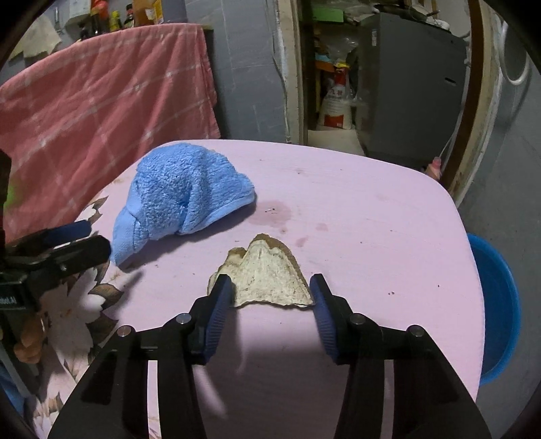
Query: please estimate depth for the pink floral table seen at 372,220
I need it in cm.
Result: About 15.5 cm.
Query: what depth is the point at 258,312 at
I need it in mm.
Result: About 114 mm.
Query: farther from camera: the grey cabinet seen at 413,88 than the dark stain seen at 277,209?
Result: Yes.
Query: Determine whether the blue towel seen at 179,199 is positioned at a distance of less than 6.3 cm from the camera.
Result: No.
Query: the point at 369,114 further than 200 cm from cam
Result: No.
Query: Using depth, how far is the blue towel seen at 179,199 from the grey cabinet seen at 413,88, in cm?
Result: About 107.7 cm.
